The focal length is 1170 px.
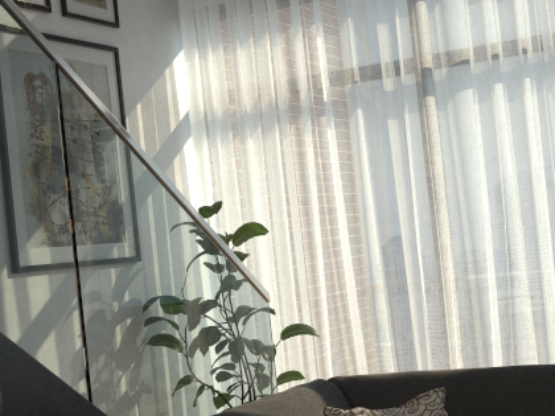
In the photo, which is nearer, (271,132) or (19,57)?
(19,57)

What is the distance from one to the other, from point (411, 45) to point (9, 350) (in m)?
3.02

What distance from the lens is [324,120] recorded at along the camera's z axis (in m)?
5.62

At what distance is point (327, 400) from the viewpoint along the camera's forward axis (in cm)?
365

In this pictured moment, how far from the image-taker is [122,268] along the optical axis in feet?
10.8

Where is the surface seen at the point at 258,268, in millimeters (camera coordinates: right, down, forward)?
(-91, 293, 5652)

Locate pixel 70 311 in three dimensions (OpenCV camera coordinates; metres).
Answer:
(-0.53, 0.27, 3.06)

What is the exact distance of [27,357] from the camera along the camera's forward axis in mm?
2822

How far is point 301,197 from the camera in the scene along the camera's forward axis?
566 centimetres

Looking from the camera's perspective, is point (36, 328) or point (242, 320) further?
point (242, 320)

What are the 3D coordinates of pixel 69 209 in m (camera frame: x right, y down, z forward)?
(-0.54, 0.00, 3.11)

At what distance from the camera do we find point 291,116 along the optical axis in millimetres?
5663

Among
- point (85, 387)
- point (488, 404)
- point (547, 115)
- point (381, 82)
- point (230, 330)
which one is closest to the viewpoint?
point (85, 387)

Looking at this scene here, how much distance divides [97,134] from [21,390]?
79 centimetres

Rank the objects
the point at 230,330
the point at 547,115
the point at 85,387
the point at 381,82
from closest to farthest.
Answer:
the point at 85,387, the point at 230,330, the point at 547,115, the point at 381,82

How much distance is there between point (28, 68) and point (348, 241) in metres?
2.67

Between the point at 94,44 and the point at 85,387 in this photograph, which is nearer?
the point at 85,387

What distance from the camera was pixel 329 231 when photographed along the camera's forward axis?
5571mm

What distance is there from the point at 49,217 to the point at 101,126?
0.36 meters

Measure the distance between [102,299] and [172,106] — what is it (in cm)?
276

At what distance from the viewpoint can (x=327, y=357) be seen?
566 cm

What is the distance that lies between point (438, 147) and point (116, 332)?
8.28 feet

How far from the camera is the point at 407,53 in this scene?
17.4 feet
